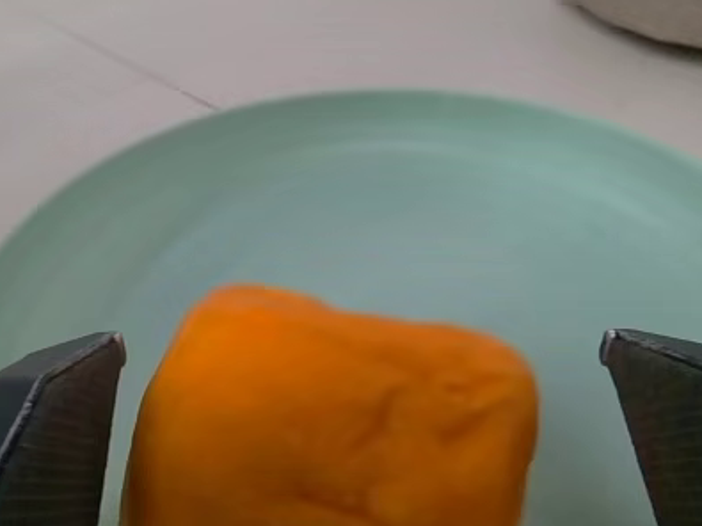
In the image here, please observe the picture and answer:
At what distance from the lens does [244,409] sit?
8.9 centimetres

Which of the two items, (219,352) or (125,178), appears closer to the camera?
(219,352)

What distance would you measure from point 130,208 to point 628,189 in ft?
0.492

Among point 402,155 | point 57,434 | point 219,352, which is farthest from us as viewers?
point 402,155

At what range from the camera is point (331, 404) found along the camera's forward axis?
9.2cm

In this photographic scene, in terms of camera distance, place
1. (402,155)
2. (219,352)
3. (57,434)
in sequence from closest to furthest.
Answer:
(57,434) < (219,352) < (402,155)

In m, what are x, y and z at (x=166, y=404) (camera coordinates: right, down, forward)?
(-0.025, 0.019, 0.092)

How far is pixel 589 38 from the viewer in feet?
1.136

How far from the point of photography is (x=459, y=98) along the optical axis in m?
0.241

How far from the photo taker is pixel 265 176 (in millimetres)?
231

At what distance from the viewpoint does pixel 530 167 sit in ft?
0.764

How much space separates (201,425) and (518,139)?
0.575ft

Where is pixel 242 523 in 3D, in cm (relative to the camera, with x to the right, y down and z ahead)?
(-1.4, 3.3, 8.7)

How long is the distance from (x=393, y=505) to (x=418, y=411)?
1.3 cm

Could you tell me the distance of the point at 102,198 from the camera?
8.18 inches

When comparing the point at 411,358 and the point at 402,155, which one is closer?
the point at 411,358

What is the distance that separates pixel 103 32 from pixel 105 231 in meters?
0.217

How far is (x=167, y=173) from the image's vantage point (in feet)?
0.725

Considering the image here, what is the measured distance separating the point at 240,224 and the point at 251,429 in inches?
5.33

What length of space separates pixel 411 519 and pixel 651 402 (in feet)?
0.113

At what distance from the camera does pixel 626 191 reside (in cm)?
22.4

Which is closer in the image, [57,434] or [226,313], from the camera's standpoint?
[57,434]

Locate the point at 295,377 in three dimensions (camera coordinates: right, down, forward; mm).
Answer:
(-7, 15, 93)
